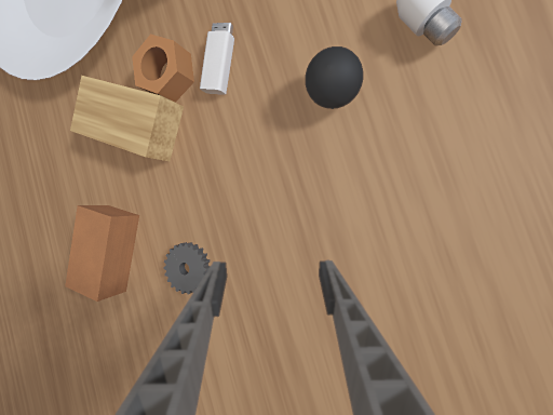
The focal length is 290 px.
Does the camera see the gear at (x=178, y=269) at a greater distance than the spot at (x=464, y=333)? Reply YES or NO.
YES.
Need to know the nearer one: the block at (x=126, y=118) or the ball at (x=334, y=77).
The ball.
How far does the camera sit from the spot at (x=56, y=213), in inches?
~11.2 inches.
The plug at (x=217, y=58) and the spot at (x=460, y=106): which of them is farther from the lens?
The plug at (x=217, y=58).
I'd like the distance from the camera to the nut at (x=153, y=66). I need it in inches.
~9.1 inches.
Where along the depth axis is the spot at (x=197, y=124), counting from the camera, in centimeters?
~22.8 centimeters.
